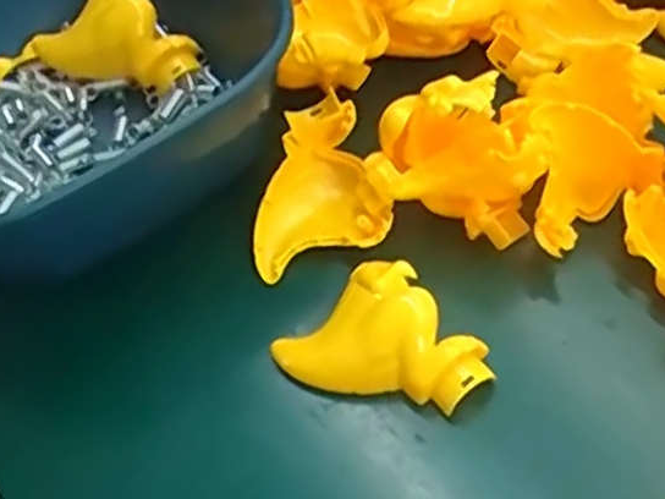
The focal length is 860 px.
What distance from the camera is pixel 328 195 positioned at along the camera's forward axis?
36.1 centimetres

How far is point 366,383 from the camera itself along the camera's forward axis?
30.7 centimetres

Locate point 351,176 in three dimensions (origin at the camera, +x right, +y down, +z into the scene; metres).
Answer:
(0.008, -0.031, 0.364)

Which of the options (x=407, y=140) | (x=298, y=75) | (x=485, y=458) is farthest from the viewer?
(x=298, y=75)

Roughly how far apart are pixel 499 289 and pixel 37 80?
0.237 meters

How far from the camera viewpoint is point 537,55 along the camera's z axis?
37.4 cm

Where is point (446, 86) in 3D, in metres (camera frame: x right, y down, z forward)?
(0.043, -0.062, 0.324)

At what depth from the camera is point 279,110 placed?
0.354 metres

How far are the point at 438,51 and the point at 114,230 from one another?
175mm

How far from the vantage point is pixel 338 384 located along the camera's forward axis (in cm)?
31.0

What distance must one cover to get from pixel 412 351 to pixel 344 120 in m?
0.105

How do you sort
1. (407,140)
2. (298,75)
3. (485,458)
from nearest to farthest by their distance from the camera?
(485,458), (407,140), (298,75)

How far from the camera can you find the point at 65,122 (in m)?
0.402

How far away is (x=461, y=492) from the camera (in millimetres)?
286

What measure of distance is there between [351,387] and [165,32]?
19.4 cm

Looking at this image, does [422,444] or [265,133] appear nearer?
[422,444]

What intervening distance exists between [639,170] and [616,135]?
2.4 centimetres

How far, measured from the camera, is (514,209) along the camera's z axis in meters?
0.340

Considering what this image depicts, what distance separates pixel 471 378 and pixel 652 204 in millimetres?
103

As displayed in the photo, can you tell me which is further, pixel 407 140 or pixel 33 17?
pixel 33 17

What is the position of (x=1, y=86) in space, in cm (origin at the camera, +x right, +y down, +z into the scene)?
(-15.5, -7.7, 40.9)

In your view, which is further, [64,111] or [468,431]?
[64,111]

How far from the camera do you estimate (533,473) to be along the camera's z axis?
0.290m
